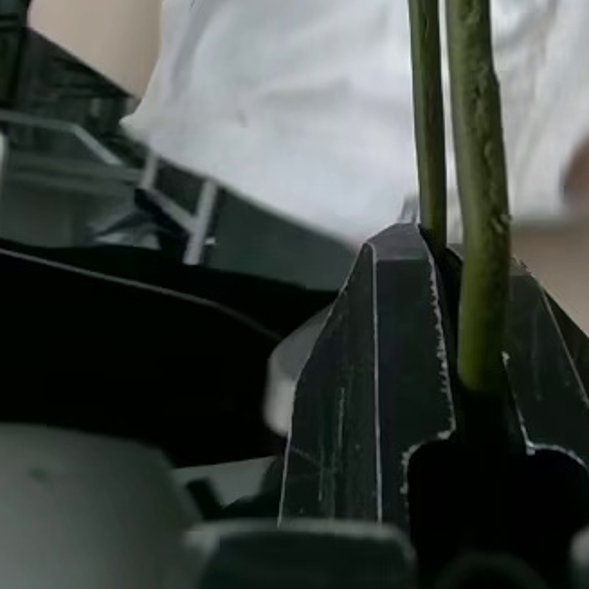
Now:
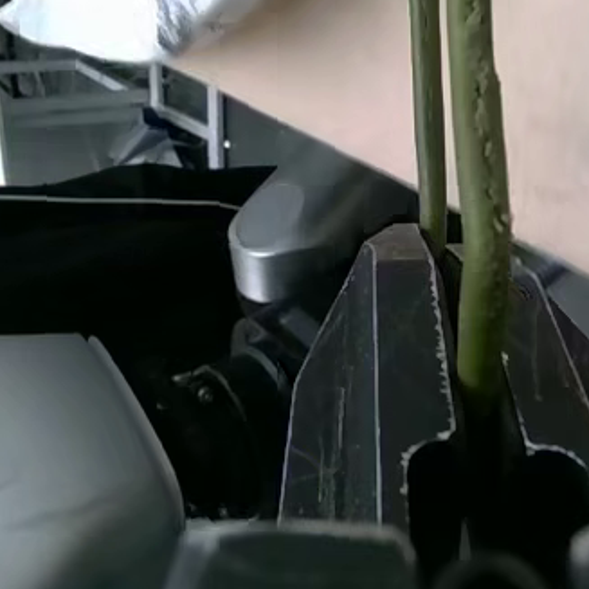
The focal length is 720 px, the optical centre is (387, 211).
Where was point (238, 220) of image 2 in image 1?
[280, 353]
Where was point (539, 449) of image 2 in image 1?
on the gripper
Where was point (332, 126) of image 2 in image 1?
hidden
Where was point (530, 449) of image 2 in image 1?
on the gripper
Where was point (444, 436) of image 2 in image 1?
on the gripper
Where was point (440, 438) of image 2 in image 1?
on the gripper
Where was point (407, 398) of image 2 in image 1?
on the gripper
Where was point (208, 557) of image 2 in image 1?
on the gripper
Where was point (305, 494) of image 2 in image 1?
on the gripper
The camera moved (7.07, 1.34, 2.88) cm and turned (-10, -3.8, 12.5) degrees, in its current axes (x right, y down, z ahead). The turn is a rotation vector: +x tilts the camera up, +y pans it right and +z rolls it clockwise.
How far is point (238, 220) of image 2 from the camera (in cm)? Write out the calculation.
In image 1: (280, 353)
Lens distortion: small
Without the rotation = (280, 353) rotated by (10, 3.8, -12.5) degrees = (349, 240)
Disparity in x = 349 - 238 = 111 px
Pixels from centre = 349 - 387 = -38 px
Depth = (focal length · move right - pixels from centre · move ahead) / disparity = (720 · 7.07 - (-38) · 2.88) / 111 = (5090.4 - (-109.44)) / 111 = 5199.84 / 111 = 46.8 cm
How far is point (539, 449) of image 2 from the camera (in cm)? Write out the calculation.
In image 1: it moves with the camera, so can't triangulate
Estimated depth ≈ 5.8 cm
